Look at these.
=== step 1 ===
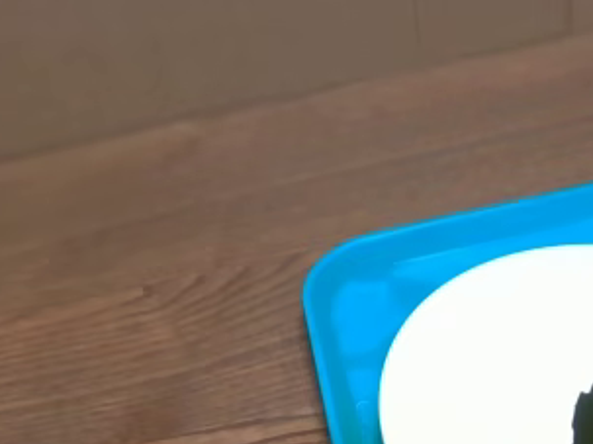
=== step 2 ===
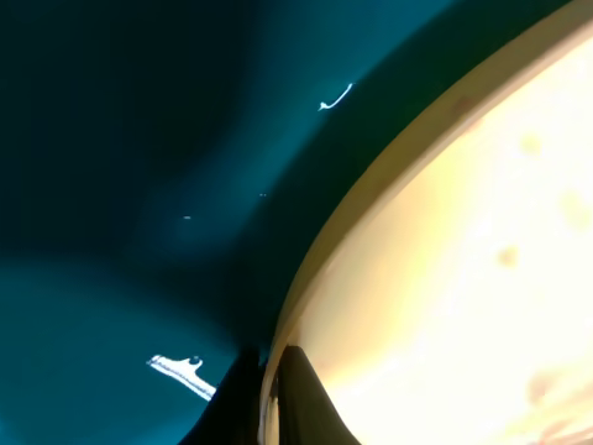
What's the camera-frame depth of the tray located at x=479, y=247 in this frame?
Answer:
10.6 centimetres or so.
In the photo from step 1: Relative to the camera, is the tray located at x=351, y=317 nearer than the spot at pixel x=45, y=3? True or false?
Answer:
True.
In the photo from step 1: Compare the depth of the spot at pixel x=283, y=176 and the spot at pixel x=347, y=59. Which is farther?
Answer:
The spot at pixel x=347, y=59 is further away.
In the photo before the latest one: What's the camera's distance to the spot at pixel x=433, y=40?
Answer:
Somewhere near 59.5 centimetres.
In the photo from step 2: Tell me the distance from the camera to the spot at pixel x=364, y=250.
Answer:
9.6 centimetres, roughly.
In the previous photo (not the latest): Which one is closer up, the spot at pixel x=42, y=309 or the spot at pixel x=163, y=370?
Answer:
The spot at pixel x=163, y=370, by the look of it.
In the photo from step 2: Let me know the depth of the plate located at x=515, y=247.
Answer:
The depth is 11.0 centimetres.
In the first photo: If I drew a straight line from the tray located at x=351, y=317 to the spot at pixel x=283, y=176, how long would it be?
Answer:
Straight line: 16.7 centimetres.
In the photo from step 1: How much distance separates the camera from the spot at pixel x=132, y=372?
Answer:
33.9 centimetres, roughly.
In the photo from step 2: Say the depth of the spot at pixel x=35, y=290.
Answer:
About 7.6 centimetres from the camera.
